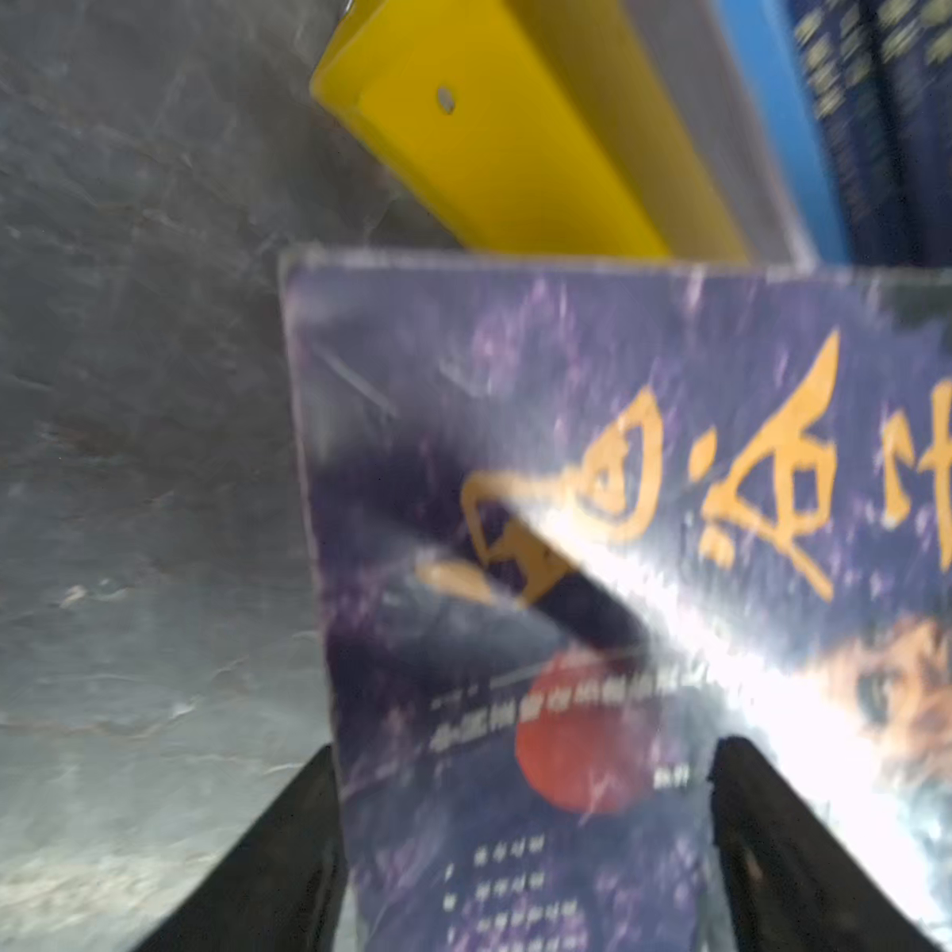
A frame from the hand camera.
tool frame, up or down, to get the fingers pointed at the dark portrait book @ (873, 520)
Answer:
up
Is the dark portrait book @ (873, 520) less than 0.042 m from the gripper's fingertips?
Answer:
no
